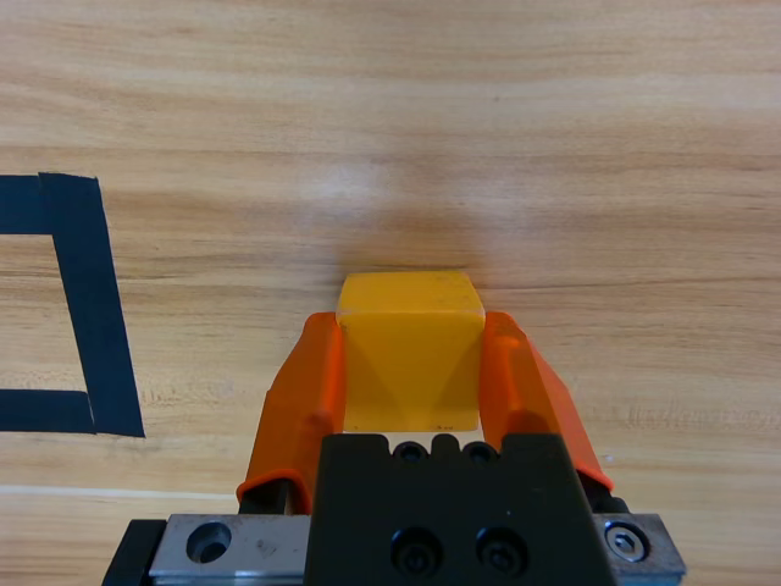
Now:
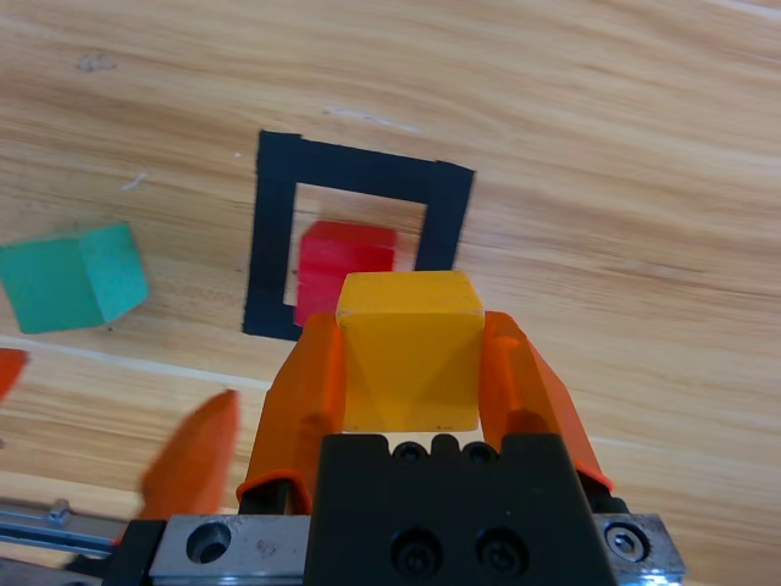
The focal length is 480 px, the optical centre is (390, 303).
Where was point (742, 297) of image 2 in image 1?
[536, 293]
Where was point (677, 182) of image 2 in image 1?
[386, 144]
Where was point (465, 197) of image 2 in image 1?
[98, 216]
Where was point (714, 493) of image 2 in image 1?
hidden
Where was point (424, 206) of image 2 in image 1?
[51, 239]
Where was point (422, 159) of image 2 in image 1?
[21, 174]
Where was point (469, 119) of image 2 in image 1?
[58, 106]
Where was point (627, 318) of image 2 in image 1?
hidden
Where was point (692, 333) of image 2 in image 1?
hidden
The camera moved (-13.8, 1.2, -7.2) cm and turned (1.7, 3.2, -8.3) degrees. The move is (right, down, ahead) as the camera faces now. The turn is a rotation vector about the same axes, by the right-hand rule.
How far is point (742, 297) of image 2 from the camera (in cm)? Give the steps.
Same point in image 1: (536, 293)
Lens distortion: small
Corrected for the turn = (536, 293) rotated by (-1.7, -3.2, 8.3) degrees = (506, 326)
Shift in x = 506 - 742 = -236 px
Pixels from centre = 506 - 390 = 116 px
Depth = (focal length * move right - pixels from centre * move ahead) / shift = (480 * (-13.8) - 116 * (-7.2)) / (-236) = (-6624 - (-835.2)) / (-236) = -5788.8 / (-236) = 24.5 cm
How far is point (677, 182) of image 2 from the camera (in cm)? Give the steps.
Same point in image 1: (386, 144)
Lens distortion: small
Corrected for the turn = (386, 144) rotated by (-1.7, -3.2, 8.3) degrees = (381, 159)
Shift in x = 381 - 677 = -296 px
Pixels from centre = 381 - 390 = -9 px
Depth = (focal length * move right - pixels from centre * move ahead) / shift = (480 * (-13.8) - (-9) * (-7.2)) / (-296) = (-6624 - 64.8) / (-296) = -6688.8 / (-296) = 22.6 cm
